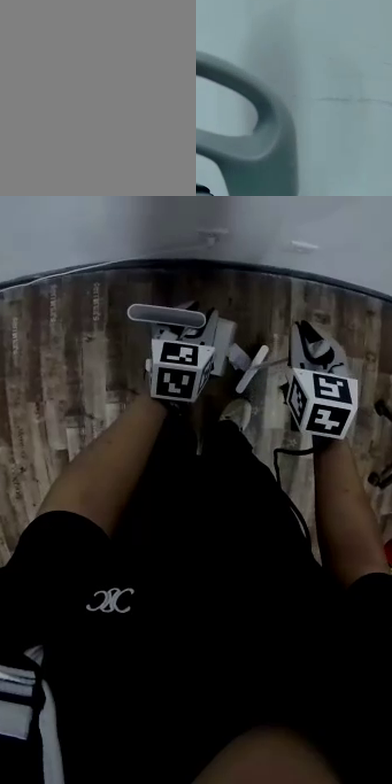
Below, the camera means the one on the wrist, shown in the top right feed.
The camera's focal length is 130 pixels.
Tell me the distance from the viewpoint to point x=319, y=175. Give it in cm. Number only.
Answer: 39.1
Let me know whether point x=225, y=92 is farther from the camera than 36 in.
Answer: no
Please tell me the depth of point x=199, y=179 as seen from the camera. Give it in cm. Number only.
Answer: 59.0
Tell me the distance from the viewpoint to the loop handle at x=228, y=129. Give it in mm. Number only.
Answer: 488
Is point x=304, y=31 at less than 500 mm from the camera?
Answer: yes
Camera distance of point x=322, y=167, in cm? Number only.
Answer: 38.9
